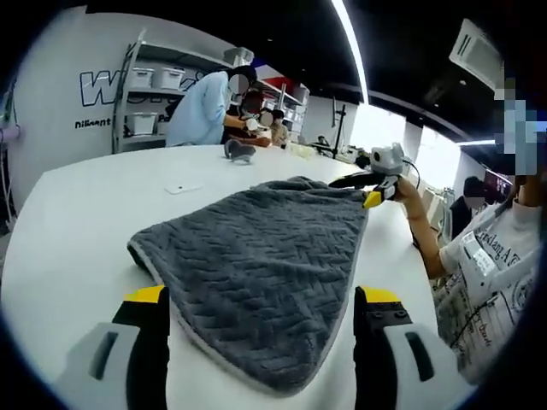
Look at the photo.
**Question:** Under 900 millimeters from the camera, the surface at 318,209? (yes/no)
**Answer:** Yes

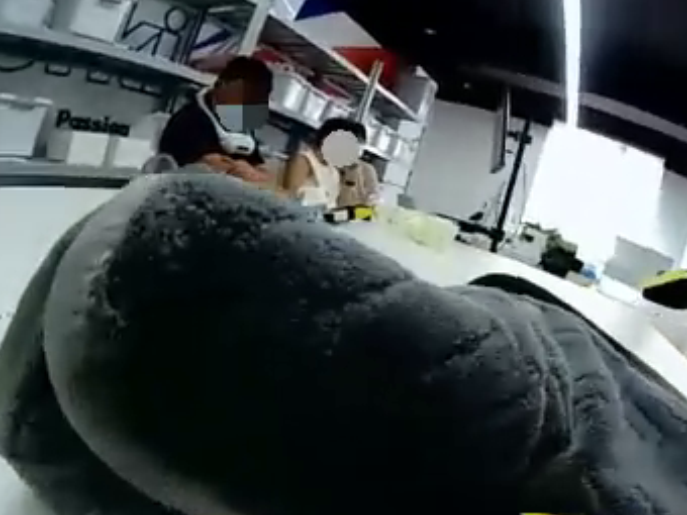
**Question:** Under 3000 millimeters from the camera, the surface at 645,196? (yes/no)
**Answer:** No

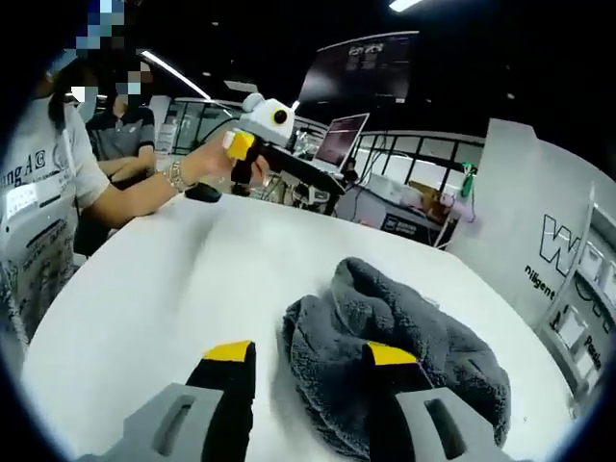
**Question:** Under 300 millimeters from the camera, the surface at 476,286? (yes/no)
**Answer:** No

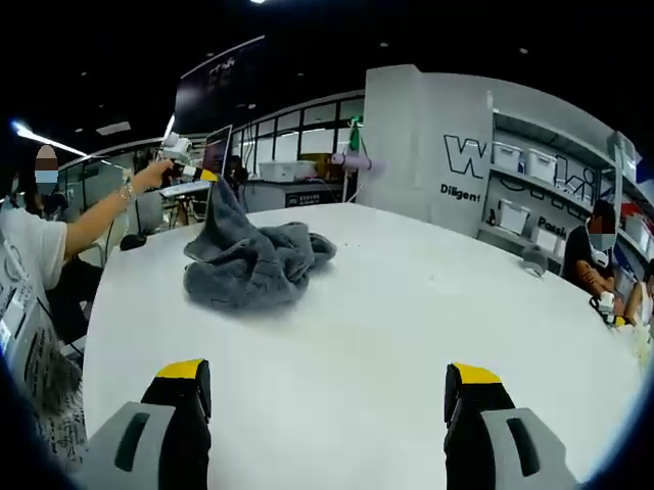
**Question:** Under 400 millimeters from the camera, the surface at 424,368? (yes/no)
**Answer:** Yes

